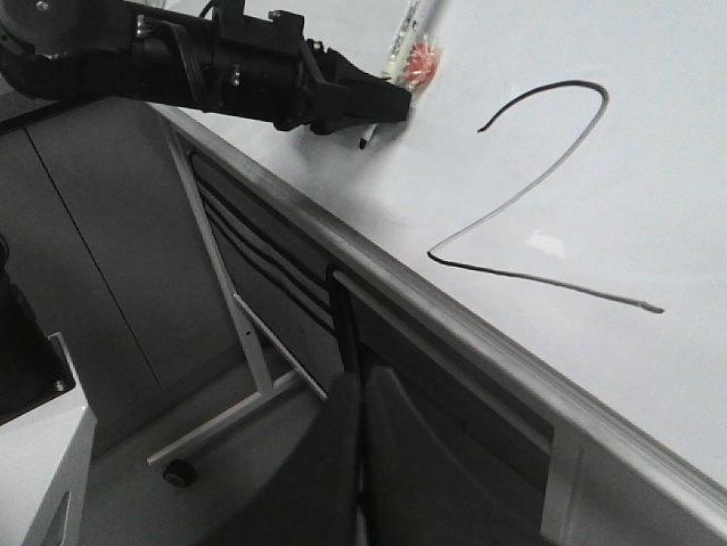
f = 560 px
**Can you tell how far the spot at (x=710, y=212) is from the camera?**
About 27 cm from the camera.

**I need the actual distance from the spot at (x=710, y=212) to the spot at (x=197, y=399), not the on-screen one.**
129 cm

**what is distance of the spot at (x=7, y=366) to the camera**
That's 43 cm.

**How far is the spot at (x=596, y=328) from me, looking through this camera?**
Roughly 30 cm.

